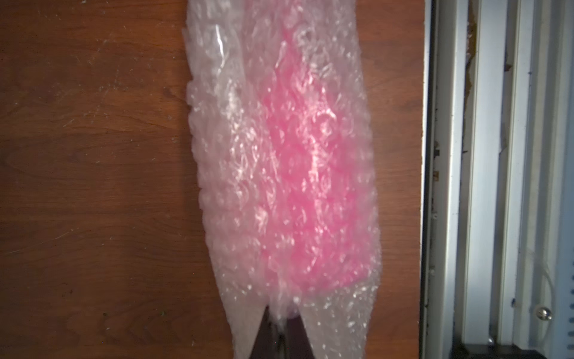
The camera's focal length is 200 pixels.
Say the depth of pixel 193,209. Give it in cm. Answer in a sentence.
Pixel 193,209 is at a depth of 16.3 centimetres.
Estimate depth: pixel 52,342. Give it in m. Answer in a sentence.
The distance from the camera to pixel 52,342 is 0.171 metres.
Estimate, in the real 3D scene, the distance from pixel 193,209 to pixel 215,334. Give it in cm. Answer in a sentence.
The straight-line distance between pixel 193,209 and pixel 215,334 is 10.1 centimetres.
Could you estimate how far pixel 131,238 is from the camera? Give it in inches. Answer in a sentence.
The depth of pixel 131,238 is 6.5 inches.
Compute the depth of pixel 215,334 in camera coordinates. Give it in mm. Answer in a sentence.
Looking through the camera, pixel 215,334 is about 169 millimetres away.
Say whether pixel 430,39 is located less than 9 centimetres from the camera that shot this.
No
